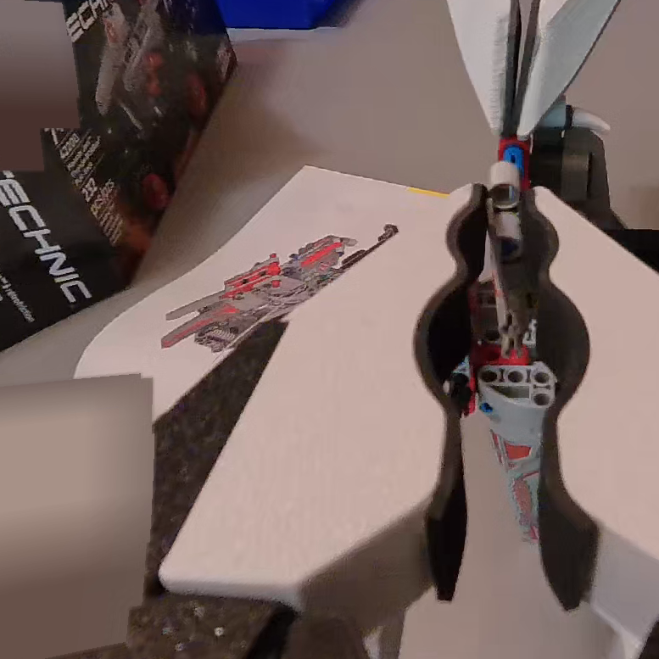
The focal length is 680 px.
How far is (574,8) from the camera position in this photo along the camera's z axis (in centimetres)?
12.7

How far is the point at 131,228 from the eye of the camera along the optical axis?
41.0 cm

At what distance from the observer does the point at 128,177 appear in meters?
0.407

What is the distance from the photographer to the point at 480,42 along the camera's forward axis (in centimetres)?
13.7

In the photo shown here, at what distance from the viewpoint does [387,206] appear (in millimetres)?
408

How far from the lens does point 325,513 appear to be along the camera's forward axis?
0.075 meters

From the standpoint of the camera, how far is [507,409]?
0.158 m
